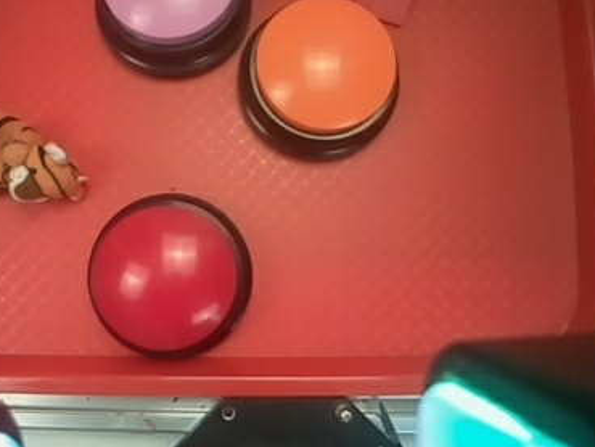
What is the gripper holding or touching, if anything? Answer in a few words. Nothing that can be seen
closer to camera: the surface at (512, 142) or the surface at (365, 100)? surface at (365, 100)
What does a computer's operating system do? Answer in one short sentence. It manages the computer's hardware and lets other programs run.
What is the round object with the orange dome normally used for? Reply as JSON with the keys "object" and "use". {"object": "push button", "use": "being pressed to trigger a sound or signal"}
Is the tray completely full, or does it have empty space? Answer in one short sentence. The tray has plenty of empty space.
